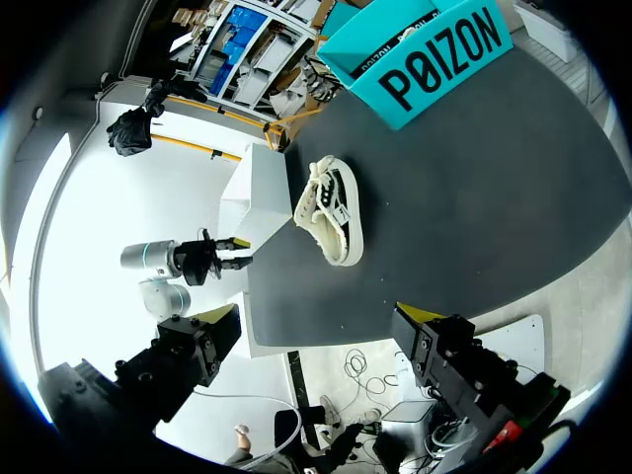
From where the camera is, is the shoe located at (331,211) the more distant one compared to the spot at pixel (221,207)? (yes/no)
No
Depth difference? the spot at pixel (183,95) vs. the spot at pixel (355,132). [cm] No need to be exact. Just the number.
87
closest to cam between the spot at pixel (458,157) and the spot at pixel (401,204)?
spot at pixel (458,157)
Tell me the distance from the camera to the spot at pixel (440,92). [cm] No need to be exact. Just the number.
28
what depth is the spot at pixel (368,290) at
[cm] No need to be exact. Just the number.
39
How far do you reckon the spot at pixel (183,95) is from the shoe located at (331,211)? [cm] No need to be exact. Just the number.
209
